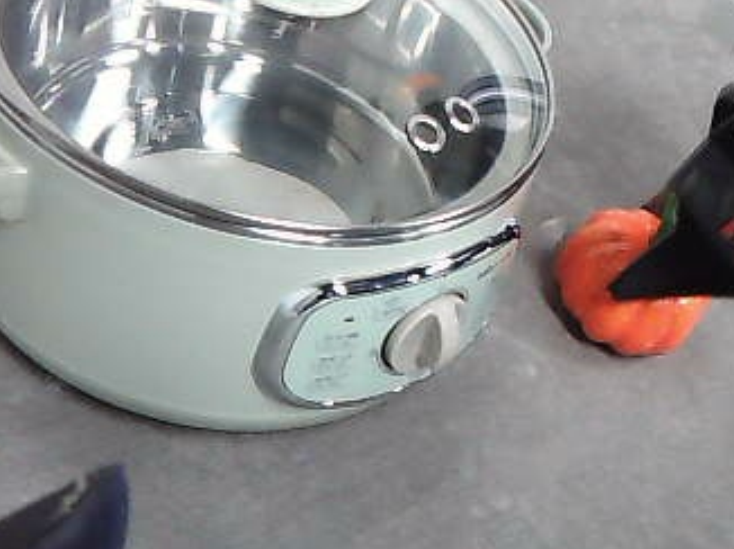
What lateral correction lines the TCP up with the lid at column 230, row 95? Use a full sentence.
Centering the tool tip on the lid at column 230, row 95 calls for a sideways translation of 12.5 cm to the left.
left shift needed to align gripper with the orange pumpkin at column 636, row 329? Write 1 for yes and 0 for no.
0
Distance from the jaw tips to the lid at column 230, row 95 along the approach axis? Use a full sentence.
In the pointing direction, the distance still to close between the jaws and the lid at column 230, row 95 is 40.9 cm.
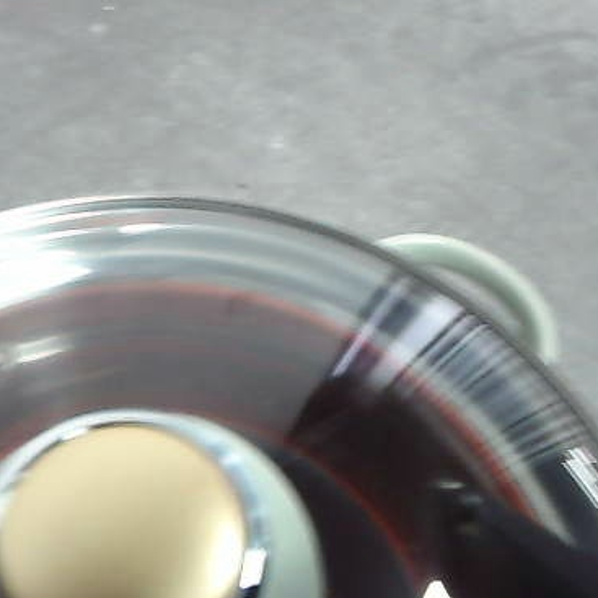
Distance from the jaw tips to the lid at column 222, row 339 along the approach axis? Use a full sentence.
In the pointing direction, the distance still to close between the jaws and the lid at column 222, row 339 is 8.9 cm.
